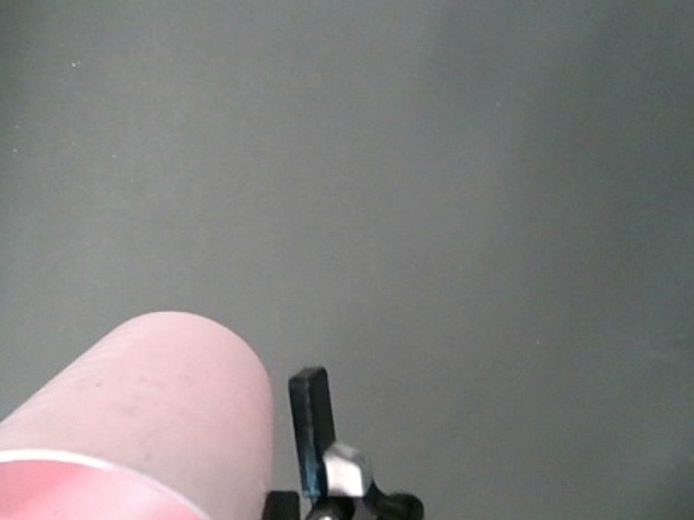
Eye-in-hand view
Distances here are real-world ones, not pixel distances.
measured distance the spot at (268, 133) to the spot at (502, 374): 31.8 cm
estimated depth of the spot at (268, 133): 55.8 cm
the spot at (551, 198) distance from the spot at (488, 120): 8.9 cm
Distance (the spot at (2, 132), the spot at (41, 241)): 10.4 cm
